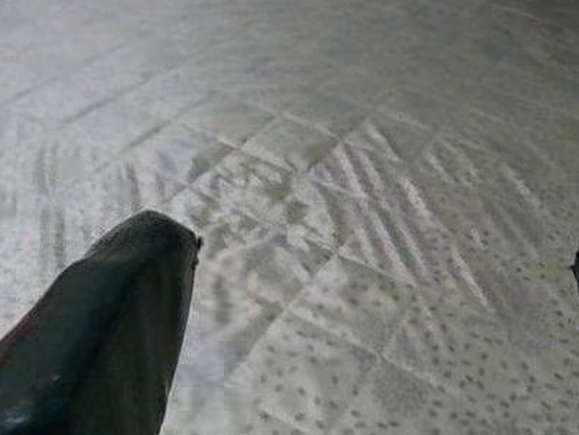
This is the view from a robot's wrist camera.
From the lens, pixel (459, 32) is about 1043 millimeters away.
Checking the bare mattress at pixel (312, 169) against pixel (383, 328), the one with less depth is pixel (383, 328).
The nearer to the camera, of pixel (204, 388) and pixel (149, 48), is pixel (204, 388).
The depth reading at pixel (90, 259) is 79 millimeters.
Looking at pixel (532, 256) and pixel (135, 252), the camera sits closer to pixel (135, 252).
